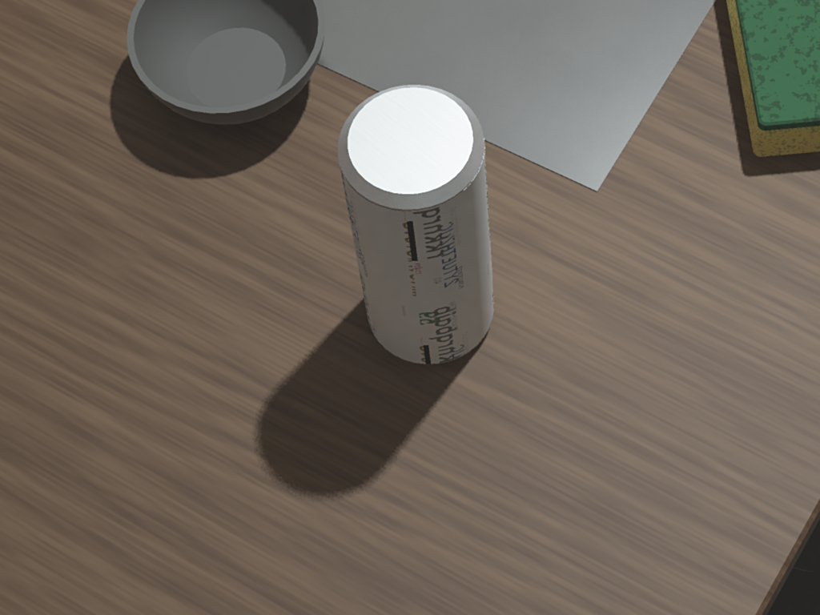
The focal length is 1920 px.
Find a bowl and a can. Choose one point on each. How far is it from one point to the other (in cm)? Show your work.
Bowl: pixel (225, 54), depth ≈ 86.8 cm
Can: pixel (420, 221), depth ≈ 68.6 cm
Gap in the image plane ≈ 12.1 cm
Depth gap = 86.8 − 68.6 = 18.2 cm
Distance = √(gap in the image plane² + depth gap²) = √(12.1² + 18.2²) = 21.9 cm
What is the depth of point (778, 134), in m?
0.81
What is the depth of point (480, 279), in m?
0.75
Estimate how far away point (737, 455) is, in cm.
76.7
